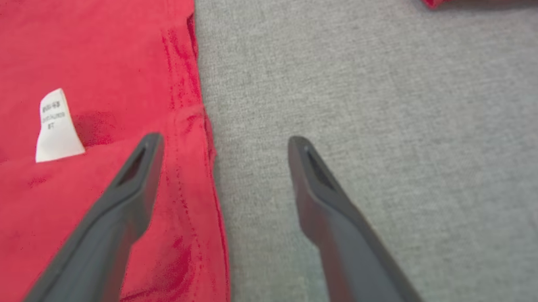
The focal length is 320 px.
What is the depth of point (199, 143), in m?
0.140
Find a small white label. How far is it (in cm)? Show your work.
Position in the image: (55, 126)
Opposite edges: (45, 96), (61, 158)
Size in pixels = sqrt((61 - 45)^2 + (158 - 96)^2) = 64 px
Actual size: about 3.1 cm
Distance = focal length * actual size / size in pixels = 320 * 3.1 / 64 = 15.5 cm
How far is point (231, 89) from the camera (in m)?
0.160
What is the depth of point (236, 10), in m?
0.189
